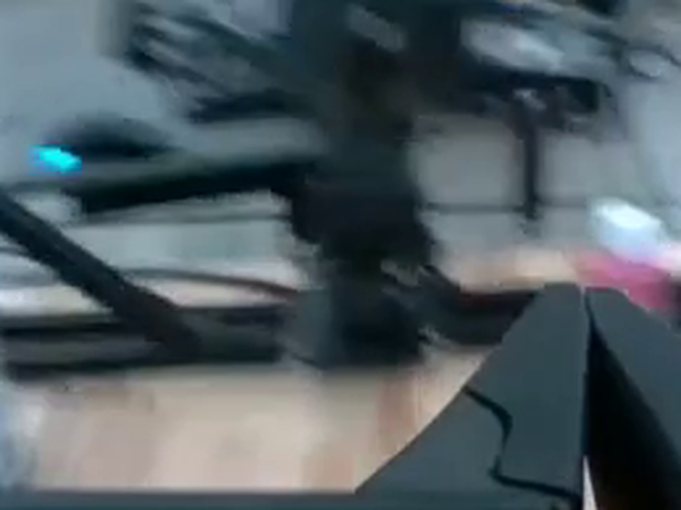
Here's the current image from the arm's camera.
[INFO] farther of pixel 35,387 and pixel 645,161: Pixel 645,161.
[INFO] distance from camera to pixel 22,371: 71.5 centimeters.
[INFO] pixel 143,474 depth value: 59.6 centimeters.
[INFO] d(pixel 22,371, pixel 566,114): 53.1 centimeters.
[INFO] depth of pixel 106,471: 60.0 centimeters.
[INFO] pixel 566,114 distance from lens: 31.8 centimeters.
